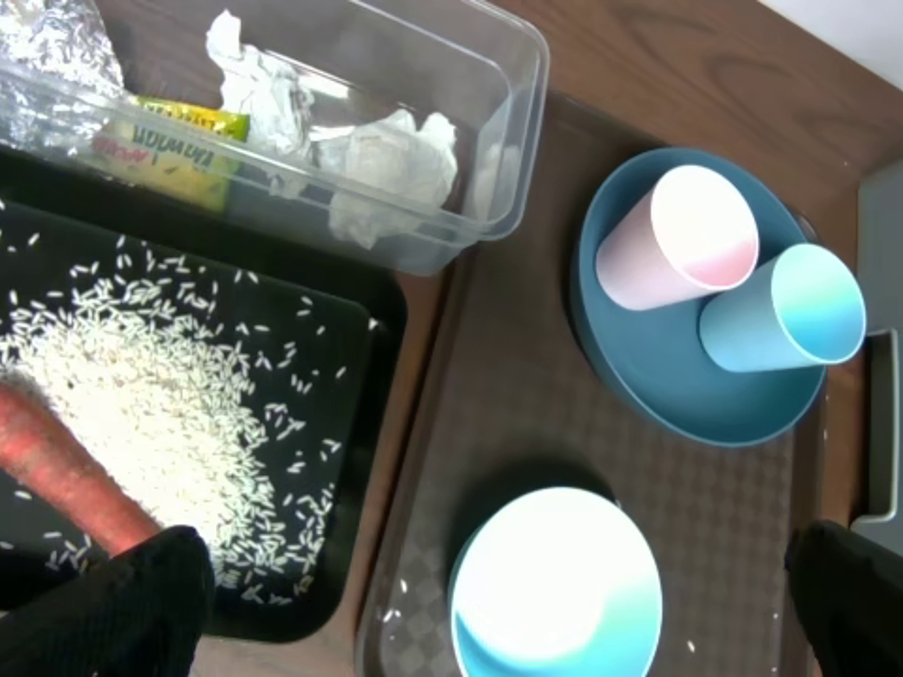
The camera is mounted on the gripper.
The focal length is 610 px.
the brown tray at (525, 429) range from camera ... 37.7 cm.
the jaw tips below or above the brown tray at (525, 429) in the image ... Below.
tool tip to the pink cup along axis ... 27.0 cm.
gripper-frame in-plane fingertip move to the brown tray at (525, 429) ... 1.9 cm to the right; 14.4 cm down.
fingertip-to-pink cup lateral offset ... 10.5 cm to the right.
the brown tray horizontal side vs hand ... Right.
